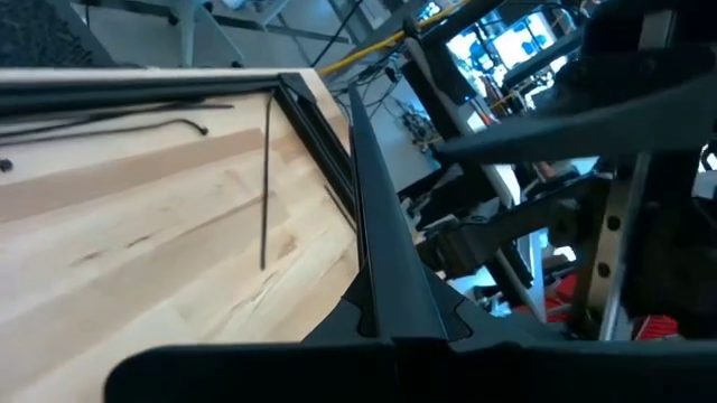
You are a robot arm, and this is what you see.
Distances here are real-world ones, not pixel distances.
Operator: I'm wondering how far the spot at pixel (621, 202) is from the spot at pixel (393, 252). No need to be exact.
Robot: 11 cm
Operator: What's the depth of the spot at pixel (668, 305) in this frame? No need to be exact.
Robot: 14 cm
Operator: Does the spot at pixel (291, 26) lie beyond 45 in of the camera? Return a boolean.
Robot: True
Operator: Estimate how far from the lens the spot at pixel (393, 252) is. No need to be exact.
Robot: 8 cm
